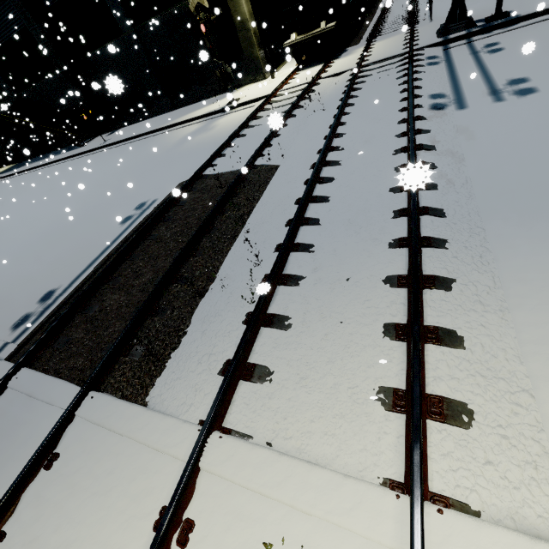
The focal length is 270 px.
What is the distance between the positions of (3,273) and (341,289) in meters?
11.9

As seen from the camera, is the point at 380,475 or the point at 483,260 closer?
the point at 380,475

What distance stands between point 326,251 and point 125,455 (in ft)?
13.0

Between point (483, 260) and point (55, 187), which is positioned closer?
point (483, 260)

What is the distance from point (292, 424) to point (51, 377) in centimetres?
428

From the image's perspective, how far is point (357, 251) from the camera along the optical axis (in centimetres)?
449

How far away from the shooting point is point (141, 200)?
1021 centimetres

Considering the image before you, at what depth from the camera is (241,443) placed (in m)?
2.91

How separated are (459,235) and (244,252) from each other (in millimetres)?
3691

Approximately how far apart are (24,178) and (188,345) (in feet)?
97.4

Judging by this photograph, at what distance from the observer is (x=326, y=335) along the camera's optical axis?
3.60m

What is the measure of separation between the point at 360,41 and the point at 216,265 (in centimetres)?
1944

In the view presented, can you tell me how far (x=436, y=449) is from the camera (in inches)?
95.9

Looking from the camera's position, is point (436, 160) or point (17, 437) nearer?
point (17, 437)

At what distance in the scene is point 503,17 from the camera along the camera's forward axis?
33.9 feet

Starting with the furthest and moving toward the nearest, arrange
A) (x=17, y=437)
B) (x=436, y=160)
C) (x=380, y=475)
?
(x=436, y=160) → (x=17, y=437) → (x=380, y=475)

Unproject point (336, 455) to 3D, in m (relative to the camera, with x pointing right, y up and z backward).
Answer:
(0.60, -1.76, -2.66)

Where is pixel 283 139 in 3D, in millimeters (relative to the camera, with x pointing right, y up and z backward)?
(312, 4687, -9523)

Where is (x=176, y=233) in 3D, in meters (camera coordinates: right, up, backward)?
(-2.56, 1.06, -7.16)

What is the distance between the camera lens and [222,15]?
50.7ft

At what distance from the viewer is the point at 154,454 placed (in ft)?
10.4

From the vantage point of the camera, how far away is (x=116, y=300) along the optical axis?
583cm

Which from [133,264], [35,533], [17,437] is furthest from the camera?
[133,264]
